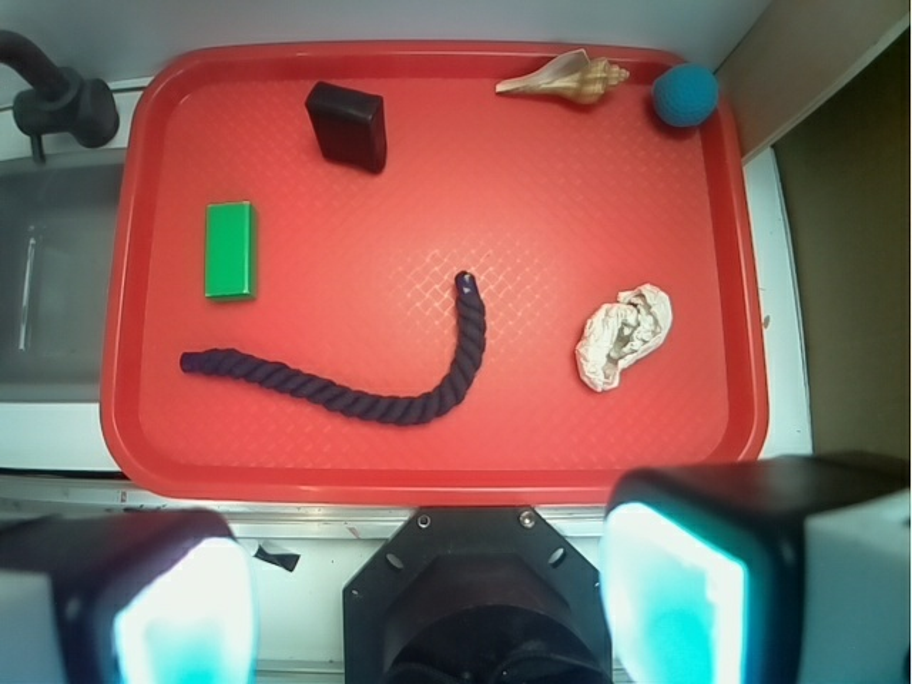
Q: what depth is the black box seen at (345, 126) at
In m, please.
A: Close to 0.273 m.
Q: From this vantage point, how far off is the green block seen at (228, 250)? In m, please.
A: Approximately 0.283 m.
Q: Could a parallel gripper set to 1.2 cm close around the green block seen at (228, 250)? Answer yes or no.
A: No
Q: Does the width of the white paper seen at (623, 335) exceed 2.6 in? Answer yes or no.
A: No
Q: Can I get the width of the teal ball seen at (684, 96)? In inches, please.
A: Looks like 1.8 in.
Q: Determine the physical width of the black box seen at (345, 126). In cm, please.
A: 4.5 cm, roughly.
